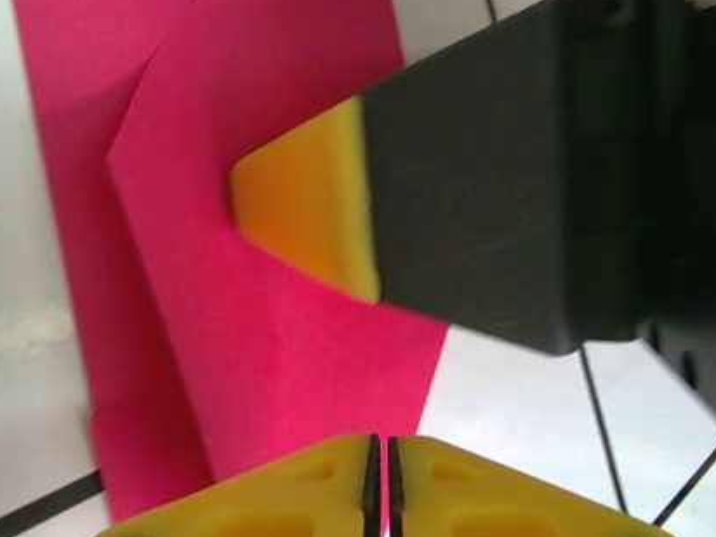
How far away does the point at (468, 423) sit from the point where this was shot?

183 millimetres.

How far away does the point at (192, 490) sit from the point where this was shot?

134 millimetres.

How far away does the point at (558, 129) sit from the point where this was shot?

107 millimetres.

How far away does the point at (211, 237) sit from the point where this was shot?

140 millimetres.

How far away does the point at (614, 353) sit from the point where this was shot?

228 millimetres.

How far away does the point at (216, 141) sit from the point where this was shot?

142 millimetres.

